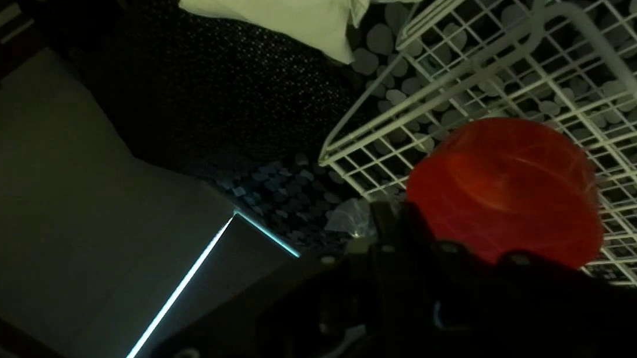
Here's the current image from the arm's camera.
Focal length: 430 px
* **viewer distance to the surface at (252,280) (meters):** 1.34
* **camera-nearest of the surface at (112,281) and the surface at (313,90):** surface at (313,90)
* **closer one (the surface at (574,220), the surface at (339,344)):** surface at (339,344)
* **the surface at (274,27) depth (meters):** 0.39
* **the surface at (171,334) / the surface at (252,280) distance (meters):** 0.28
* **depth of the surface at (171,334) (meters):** 1.18
